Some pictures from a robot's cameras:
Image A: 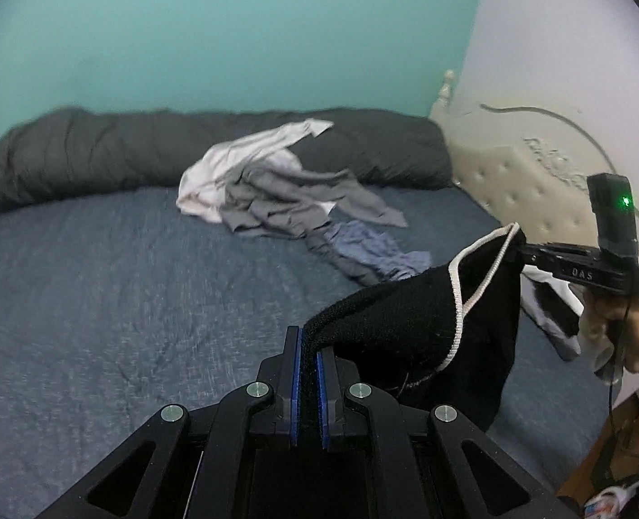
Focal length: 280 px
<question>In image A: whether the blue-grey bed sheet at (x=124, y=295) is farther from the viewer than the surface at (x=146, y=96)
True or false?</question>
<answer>False</answer>
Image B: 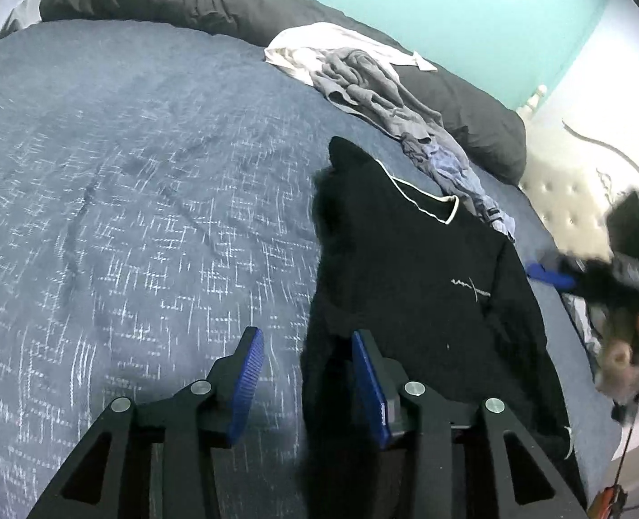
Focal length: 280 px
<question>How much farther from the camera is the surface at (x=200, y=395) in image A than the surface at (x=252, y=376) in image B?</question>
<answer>254 millimeters</answer>
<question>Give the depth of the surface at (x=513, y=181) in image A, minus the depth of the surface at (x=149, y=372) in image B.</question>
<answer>829 millimeters</answer>
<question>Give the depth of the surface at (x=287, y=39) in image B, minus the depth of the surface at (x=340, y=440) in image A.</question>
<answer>400 millimeters</answer>
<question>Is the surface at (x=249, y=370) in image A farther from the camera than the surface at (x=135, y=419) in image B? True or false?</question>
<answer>True</answer>
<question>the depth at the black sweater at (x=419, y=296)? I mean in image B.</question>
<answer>214 millimeters</answer>
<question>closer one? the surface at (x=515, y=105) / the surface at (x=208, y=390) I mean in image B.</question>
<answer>The surface at (x=208, y=390)</answer>
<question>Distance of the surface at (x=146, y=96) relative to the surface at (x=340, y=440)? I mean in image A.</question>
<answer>1144 millimeters</answer>
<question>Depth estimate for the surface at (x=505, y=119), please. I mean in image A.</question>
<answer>901 millimeters</answer>
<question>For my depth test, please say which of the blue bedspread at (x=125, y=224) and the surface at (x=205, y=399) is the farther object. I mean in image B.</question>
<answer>The blue bedspread at (x=125, y=224)</answer>
